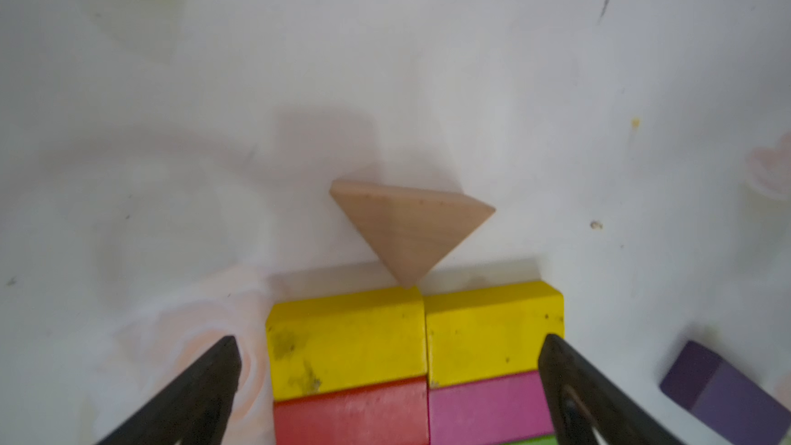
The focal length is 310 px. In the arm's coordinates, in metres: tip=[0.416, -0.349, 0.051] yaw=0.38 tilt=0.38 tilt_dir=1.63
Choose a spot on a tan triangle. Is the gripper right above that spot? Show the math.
Tan triangle: at (409, 229)
Spot straight below the gripper: (385, 311)
Error right in the picture ≈ 0.007 m
Error up in the picture ≈ 0.034 m
Picture right, in the arm's axes = (cos(yaw), sin(yaw)) = (cos(0.38), sin(0.38)) = (0.929, 0.371)
Picture up, in the arm's axes = (-sin(yaw), cos(yaw)) = (-0.371, 0.929)
Move = error right × picture right + error up × picture up = 0.007 × (0.929, 0.371) + 0.034 × (-0.371, 0.929) = (-0.006, 0.034) m
New position = tip + move = (0.416, -0.349) + (-0.006, 0.034) = (0.410, -0.315) m
Length of the move = √((-0.006)² + 0.034²) = 0.035 m
Lined up (within 0.02 m)? 0.035 ≥ 0.02, so no
